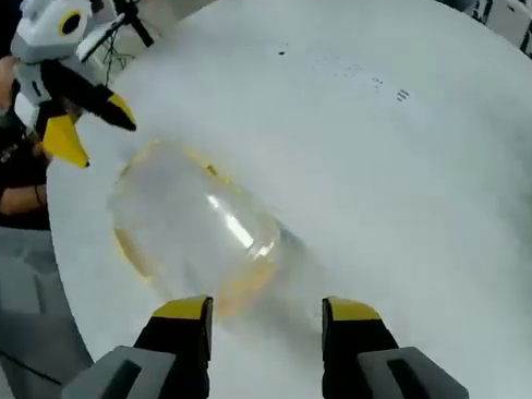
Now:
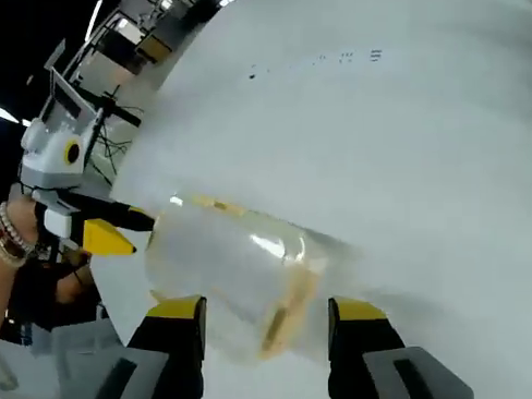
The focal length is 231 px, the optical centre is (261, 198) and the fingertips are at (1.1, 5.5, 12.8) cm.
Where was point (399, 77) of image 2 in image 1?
[412, 127]
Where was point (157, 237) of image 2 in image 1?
[133, 171]
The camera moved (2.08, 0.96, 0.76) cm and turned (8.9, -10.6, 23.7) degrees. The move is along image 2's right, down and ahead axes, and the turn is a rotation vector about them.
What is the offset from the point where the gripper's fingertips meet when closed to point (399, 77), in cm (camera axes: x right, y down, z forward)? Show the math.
Same point in image 1: (412, 127)
Lens distortion: too large to triangulate
Depth ~ 20.3 cm
Right of the camera ~ 15.7 cm
Down from the camera ~ -13.7 cm
Offset = (right, down, depth) - fingertips = (15.7, -13.7, 20.3) - (1.1, 5.5, 12.8) = (14.6, -19.2, 7.5) cm
Would the fingertips close on that exact spot? no
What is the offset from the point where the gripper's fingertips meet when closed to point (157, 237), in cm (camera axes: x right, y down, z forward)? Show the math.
Same point in image 1: (133, 171)
Lens distortion: too large to triangulate
Depth ~ 22.8 cm
Right of the camera ~ -11.2 cm
Down from the camera ~ 4.2 cm
Offset = (right, down, depth) - fingertips = (-11.2, 4.2, 22.8) - (1.1, 5.5, 12.8) = (-12.3, -1.3, 10.0) cm
Would the fingertips close on that exact spot? no
